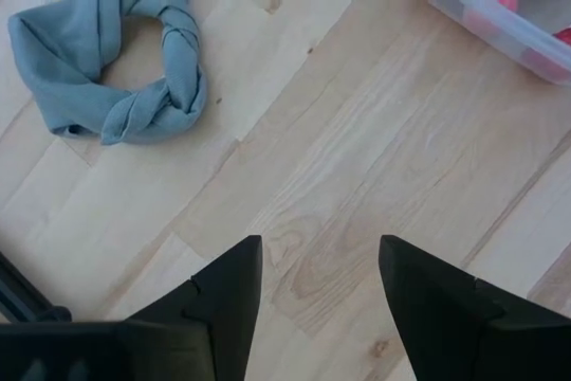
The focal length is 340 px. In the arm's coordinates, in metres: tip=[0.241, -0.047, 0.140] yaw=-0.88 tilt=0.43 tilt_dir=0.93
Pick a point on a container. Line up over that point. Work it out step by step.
Container: at (518, 31)
Going straight down, the gripper lands at: (328, 233)
Offset right in the picture ~ 0.116 m
Offset up in the picture ~ 0.123 m
Picture right, in the arm's axes = (cos(yaw), sin(yaw)) = (cos(-0.88), sin(-0.88)) = (0.637, -0.771)
Picture up, in the arm's axes = (-sin(yaw), cos(yaw)) = (0.771, 0.637)
Move = offset right * picture right + offset up * picture up = 0.116 * (0.637, -0.771) + 0.123 * (0.771, 0.637) = (0.169, -0.011) m
Target = tip + move = (0.241, -0.047) + (0.169, -0.011) = (0.410, -0.058) m
Distance to move = sqrt(0.169**2 + (-0.011)**2) = 0.169 m
Lined up before moving (within 0.02 m)? 0.169 >= 0.02, so no
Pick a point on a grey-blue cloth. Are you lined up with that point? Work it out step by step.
Grey-blue cloth: at (65, 33)
Going straight down, the gripper lands at: (328, 233)
Offset right in the picture ~ -0.211 m
Offset up in the picture ~ 0.163 m
Picture right, in the arm's axes = (cos(yaw), sin(yaw)) = (cos(-0.88), sin(-0.88)) = (0.637, -0.771)
Picture up, in the arm's axes = (-sin(yaw), cos(yaw)) = (0.771, 0.637)
Move = offset right * picture right + offset up * picture up = -0.211 * (0.637, -0.771) + 0.163 * (0.771, 0.637) = (-0.009, 0.267) m
Target = tip + move = (0.241, -0.047) + (-0.009, 0.267) = (0.232, 0.220) m
Distance to move = sqrt((-0.009)**2 + 0.267**2) = 0.267 m
Lined up (within 0.02 m)? 0.267 >= 0.02, so no
